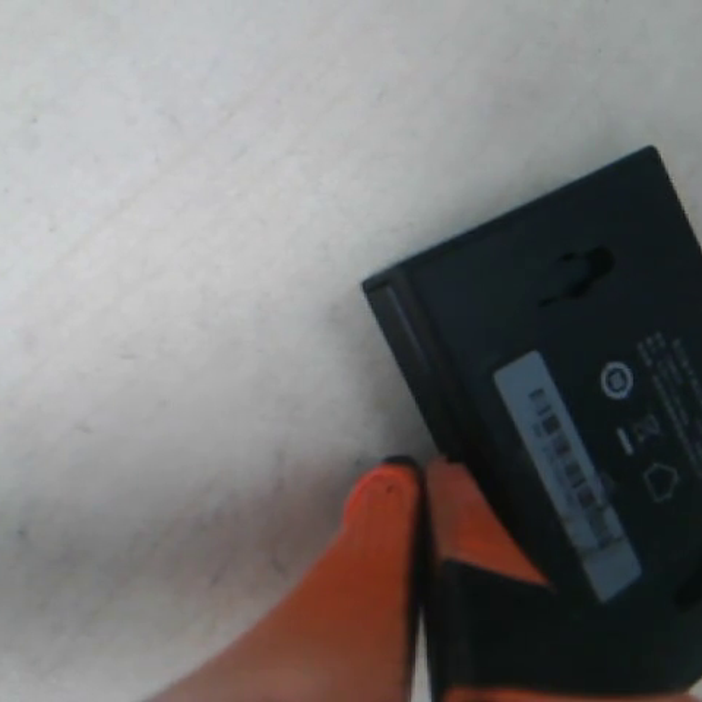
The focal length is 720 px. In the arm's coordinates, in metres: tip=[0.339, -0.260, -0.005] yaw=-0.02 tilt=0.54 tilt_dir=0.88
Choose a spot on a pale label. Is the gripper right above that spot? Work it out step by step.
Pale label: pixel (566, 459)
Where the gripper would land: (414, 503)
Error right in the picture ≈ 0.015 m
Error up in the picture ≈ 0.010 m
Picture right, in the arm's axes = (cos(yaw), sin(yaw)) = (cos(-0.02), sin(-0.02)) = (1.000, -0.020)
Picture up, in the arm's axes = (-sin(yaw), cos(yaw)) = (0.020, 1.000)
Move = error right × picture right + error up × picture up = 0.015 × (1.000, -0.020) + 0.010 × (0.020, 1.000) = (0.015, 0.010) m
Target = tip + move = (0.339, -0.260) + (0.015, 0.010) = (0.354, -0.250) m
Distance to move = √(0.015² + 0.010²) = 0.018 m
Lined up (within 0.02 m)? 0.018 < 0.02, so yes
